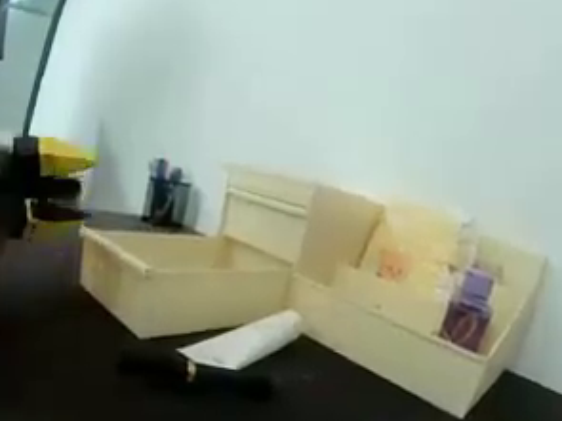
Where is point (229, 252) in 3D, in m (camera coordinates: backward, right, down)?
(-0.476, -0.061, 0.050)

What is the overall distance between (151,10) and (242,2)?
49.3cm

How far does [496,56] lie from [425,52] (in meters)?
0.112

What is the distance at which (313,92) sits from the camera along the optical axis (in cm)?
68.5

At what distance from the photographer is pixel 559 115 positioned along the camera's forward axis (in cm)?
41.1

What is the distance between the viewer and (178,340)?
30.0cm

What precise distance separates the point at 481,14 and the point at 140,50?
3.372ft

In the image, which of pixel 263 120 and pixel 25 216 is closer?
pixel 25 216

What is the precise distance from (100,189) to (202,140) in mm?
569

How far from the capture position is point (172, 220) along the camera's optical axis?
84.1cm

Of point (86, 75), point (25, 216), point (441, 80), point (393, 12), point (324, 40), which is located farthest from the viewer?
point (86, 75)

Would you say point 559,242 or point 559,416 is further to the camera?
point 559,242

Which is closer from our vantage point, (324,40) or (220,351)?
(220,351)

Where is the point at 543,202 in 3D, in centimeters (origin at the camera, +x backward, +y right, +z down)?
(-42.1, 32.6, -1.9)

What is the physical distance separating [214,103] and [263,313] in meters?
0.607

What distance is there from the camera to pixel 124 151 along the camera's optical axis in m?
1.147

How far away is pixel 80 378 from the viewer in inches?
7.91

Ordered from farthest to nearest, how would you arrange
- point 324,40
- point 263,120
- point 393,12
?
point 263,120, point 324,40, point 393,12

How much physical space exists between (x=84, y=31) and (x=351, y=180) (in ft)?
5.412

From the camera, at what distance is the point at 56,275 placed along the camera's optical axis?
0.364 m

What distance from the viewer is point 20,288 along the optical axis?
301 millimetres

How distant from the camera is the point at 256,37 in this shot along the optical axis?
0.801 meters

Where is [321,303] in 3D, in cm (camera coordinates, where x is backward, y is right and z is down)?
(-37.9, 3.9, 8.9)
